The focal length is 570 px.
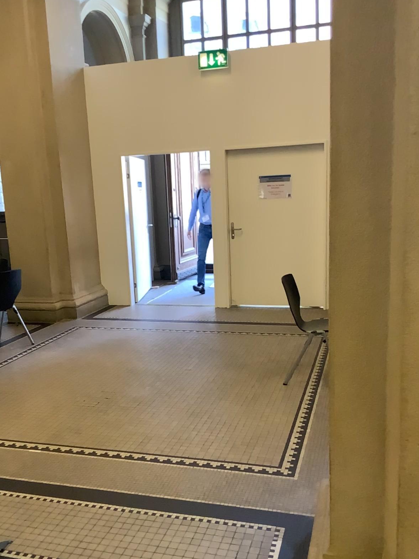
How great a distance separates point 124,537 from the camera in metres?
2.52

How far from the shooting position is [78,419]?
3.88 metres

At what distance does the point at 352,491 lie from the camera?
1.91m

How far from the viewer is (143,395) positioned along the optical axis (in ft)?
14.2

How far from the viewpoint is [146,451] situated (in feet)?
11.0

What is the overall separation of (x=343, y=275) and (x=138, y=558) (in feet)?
4.94

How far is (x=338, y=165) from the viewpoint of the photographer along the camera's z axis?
1754mm

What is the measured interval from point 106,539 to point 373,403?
1416 mm

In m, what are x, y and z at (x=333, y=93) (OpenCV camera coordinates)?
(0.37, -0.56, 1.73)

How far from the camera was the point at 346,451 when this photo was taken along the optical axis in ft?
6.24

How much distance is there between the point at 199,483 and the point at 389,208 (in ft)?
6.29

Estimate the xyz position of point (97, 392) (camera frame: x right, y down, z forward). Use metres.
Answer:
(-0.87, 0.88, 4.39)

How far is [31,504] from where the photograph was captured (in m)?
2.80

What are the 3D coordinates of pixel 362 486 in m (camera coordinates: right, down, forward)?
(0.51, 0.70, 1.90)

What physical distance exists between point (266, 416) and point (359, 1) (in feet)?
9.03

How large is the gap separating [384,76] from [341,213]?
406mm

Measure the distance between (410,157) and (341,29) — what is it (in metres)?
0.46

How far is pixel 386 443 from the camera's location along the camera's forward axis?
1797 millimetres
